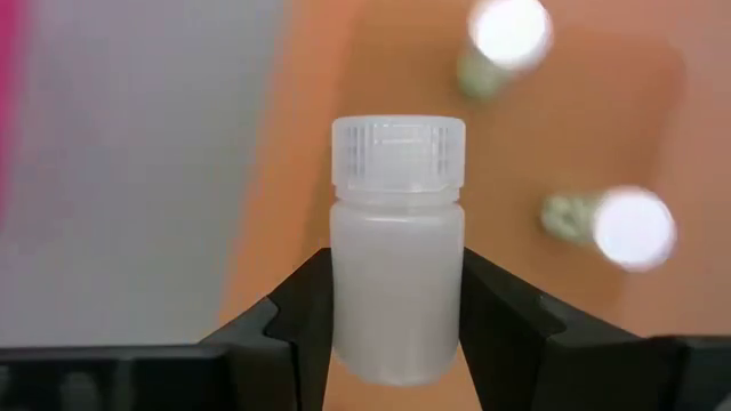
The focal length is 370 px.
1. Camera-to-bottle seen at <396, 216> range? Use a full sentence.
The range from the camera to the bottle seen at <396, 216> is 3.3 in.
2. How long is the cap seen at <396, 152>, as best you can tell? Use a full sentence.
Judging from the image, the cap seen at <396, 152> is about 1.2 in long.
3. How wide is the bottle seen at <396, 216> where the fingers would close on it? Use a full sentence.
The estimated width of the bottle seen at <396, 216> is 1.2 in.
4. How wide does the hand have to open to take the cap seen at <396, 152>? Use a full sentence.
Measured across, the cap seen at <396, 152> comes to 0.7 in.
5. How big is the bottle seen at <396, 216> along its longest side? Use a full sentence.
A ruler laid along the bottle seen at <396, 216> would read about 2.5 in.
